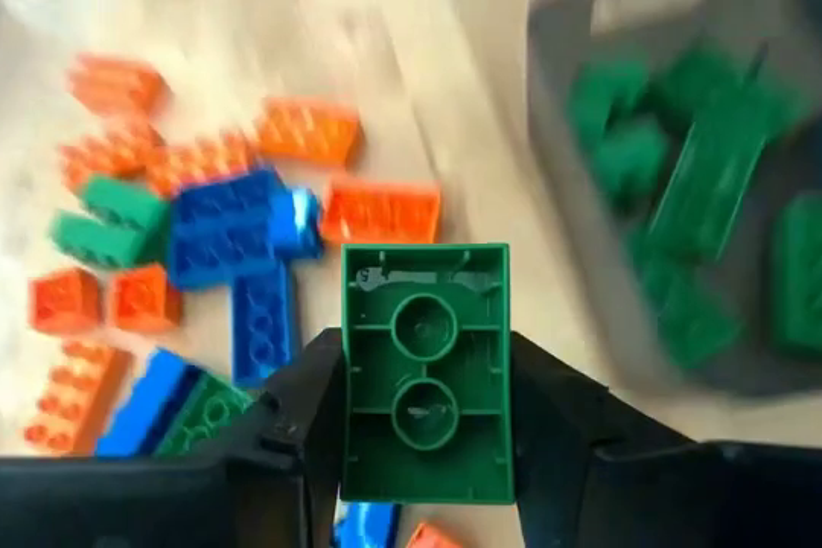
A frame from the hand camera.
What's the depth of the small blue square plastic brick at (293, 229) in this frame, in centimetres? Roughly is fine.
27 centimetres
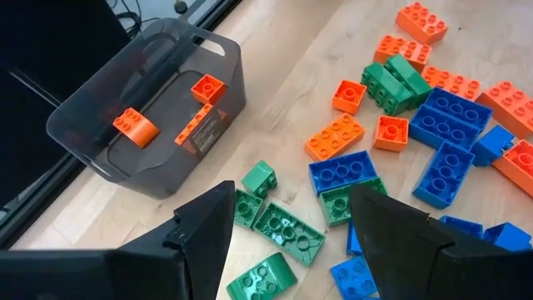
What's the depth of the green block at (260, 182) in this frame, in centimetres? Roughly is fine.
28 centimetres
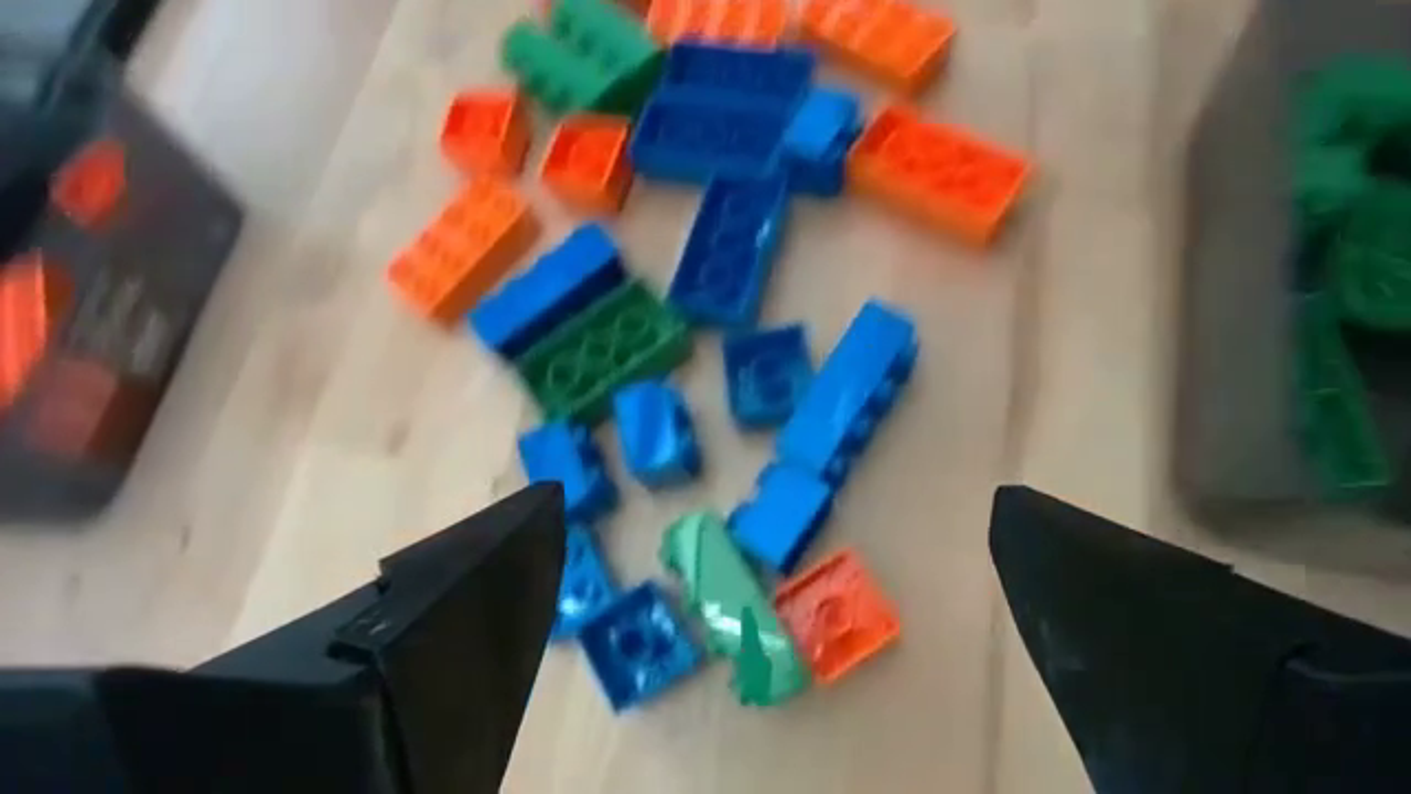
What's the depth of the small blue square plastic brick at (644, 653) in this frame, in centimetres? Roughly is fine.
24 centimetres
